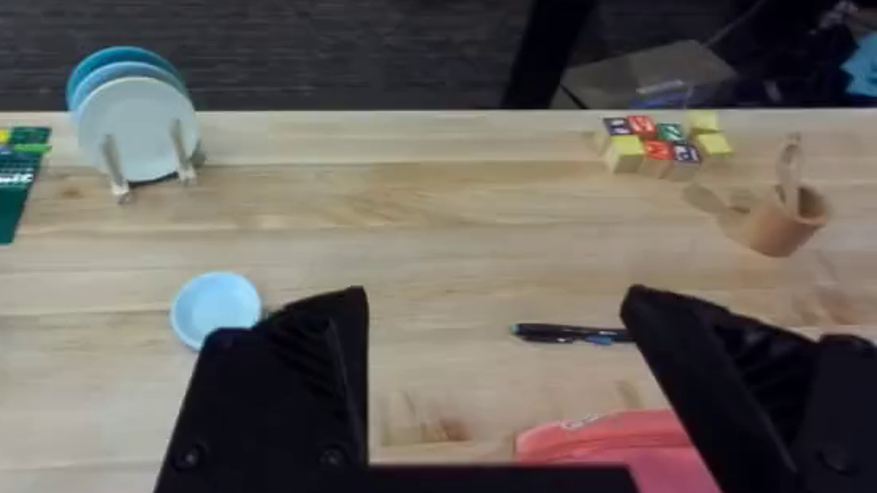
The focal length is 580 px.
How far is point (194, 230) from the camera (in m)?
0.589
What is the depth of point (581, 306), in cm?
56.6
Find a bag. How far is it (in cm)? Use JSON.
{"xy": [624, 444], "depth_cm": 42.7}
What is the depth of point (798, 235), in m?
0.583
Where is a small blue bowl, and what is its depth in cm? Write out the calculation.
Pixel: (214, 306)
Edge pixels: (172, 324), (254, 287)
Size in the image = √((254 - 172)² + (324 - 287)²) = 90 px
True size ≈ 7.9 cm
Distance from the camera = focal length · true size / size in the image = 580 · 7.9 / 90 = 50.9 cm
